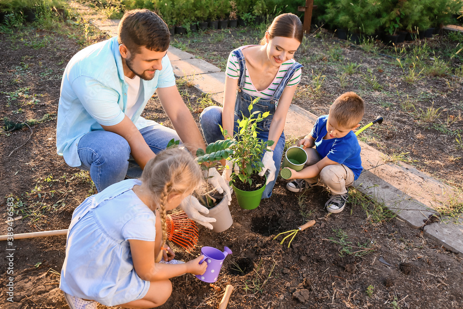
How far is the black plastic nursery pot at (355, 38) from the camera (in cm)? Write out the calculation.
Opposite edges: (349, 38), (362, 38)
True size ≈ 22.4 cm
Size in the image = 362 - 349 = 13 px
Focal length ≈ 320 px
Distance from the camera = focal length × true size / size in the image = 320 × 22.4 / 13 = 551.4 cm
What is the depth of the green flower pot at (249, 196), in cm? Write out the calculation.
Opposite edges: (232, 187), (265, 187)
True size ≈ 20.5 cm
Size in the image = 265 - 232 = 33 px
Distance from the camera = focal length × true size / size in the image = 320 × 20.5 / 33 = 198.8 cm
